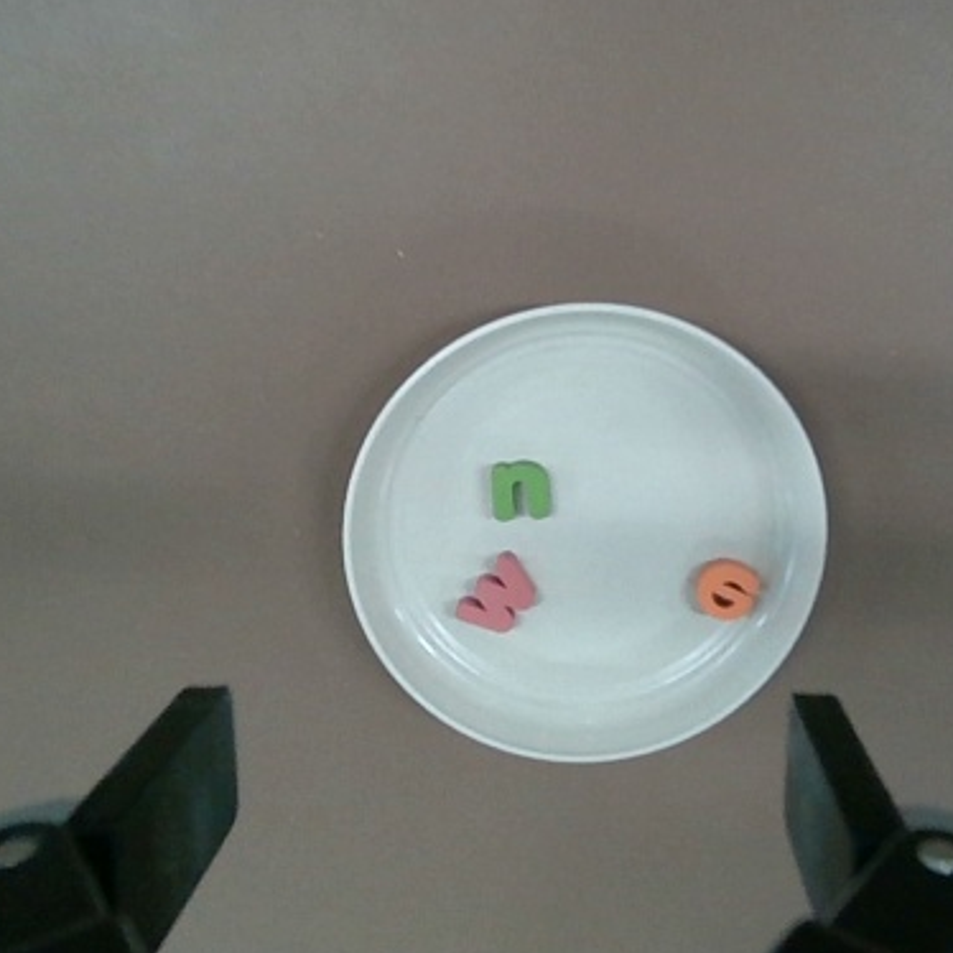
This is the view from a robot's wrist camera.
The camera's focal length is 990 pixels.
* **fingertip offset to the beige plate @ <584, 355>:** right by 13 mm / up by 33 mm / forward by 248 mm
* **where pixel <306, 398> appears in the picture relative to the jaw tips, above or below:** above
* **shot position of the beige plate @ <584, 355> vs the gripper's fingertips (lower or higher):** higher
